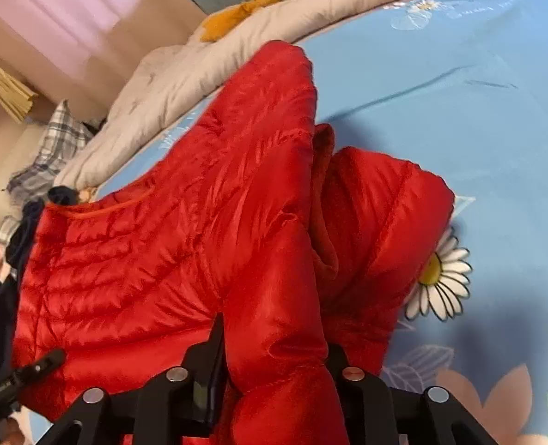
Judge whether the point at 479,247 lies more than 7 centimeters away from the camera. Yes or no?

yes

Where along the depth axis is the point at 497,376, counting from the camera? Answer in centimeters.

roughly 9 centimeters

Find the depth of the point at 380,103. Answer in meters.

roughly 0.25 meters

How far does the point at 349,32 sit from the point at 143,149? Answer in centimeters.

roughly 58 centimeters

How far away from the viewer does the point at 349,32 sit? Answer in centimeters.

roughly 40 centimeters

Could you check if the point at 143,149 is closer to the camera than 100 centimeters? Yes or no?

yes

